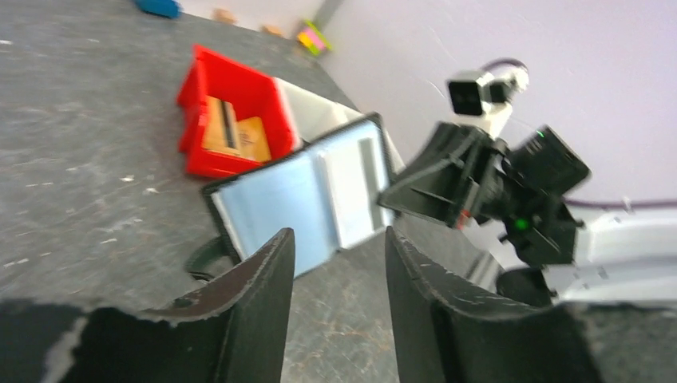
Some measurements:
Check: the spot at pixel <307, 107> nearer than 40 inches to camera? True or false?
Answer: True
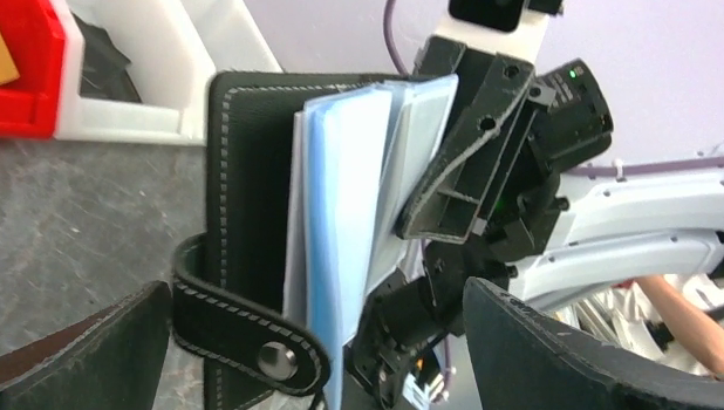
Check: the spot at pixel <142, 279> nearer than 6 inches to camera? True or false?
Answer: False
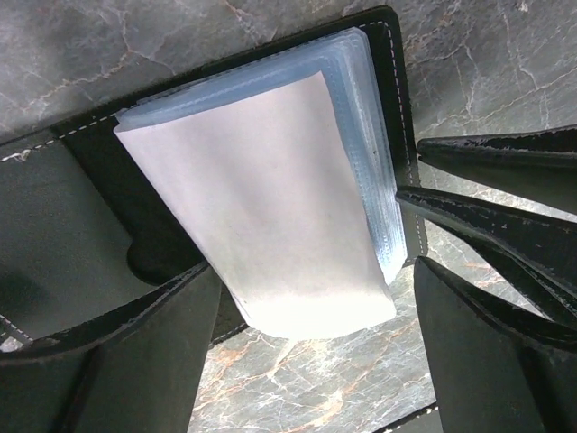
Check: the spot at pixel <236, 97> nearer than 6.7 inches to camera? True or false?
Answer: True
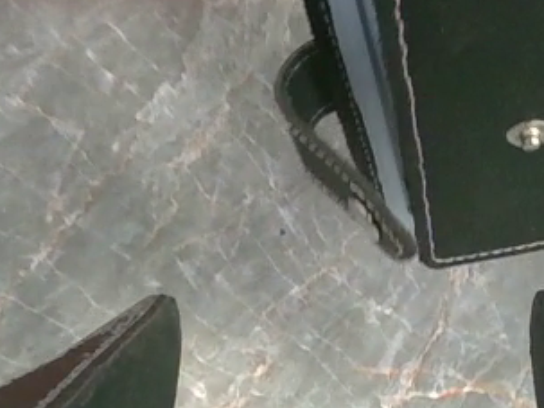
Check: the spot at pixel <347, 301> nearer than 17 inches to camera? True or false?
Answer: True
